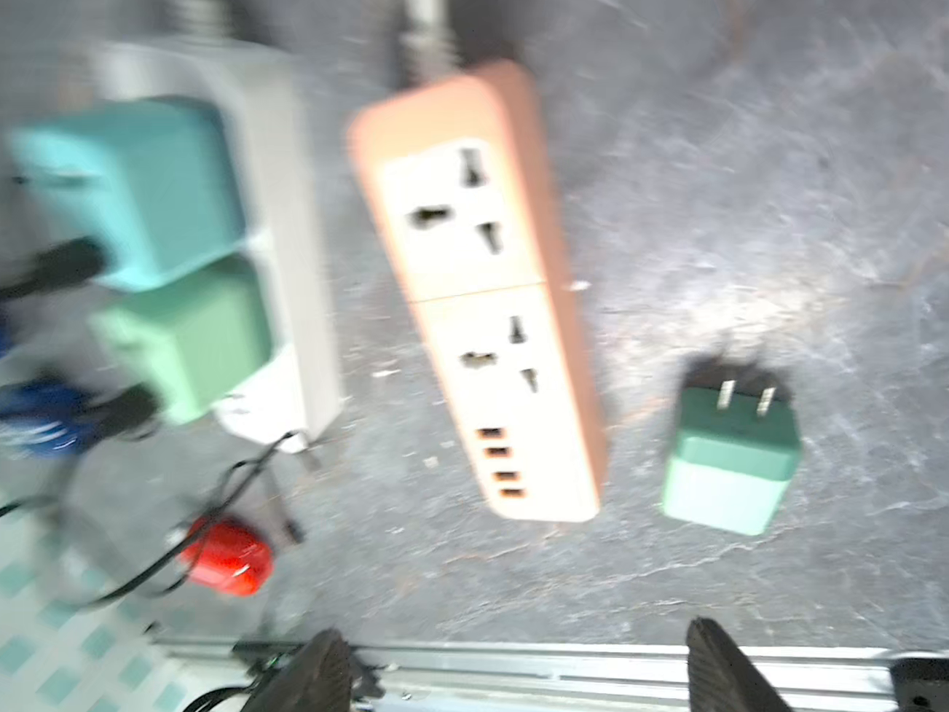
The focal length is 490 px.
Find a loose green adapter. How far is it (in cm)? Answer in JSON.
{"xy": [730, 455], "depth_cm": 17.7}
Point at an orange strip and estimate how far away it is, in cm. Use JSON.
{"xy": [482, 296], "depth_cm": 16.9}
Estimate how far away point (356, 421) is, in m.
0.273
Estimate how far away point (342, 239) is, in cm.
21.0
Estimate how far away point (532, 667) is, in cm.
36.3
